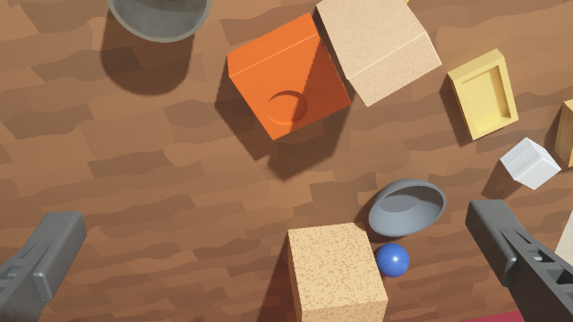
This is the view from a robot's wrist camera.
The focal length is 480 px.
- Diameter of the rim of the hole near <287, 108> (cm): 3.6
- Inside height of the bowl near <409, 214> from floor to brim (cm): 2.2
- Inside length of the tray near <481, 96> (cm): 7.3
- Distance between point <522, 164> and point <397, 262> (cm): 18.3
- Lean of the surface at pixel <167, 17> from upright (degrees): 5
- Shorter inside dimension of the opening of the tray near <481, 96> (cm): 3.5
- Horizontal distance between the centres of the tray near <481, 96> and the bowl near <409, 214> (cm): 14.9
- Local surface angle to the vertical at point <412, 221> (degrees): 34
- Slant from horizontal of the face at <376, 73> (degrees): 0
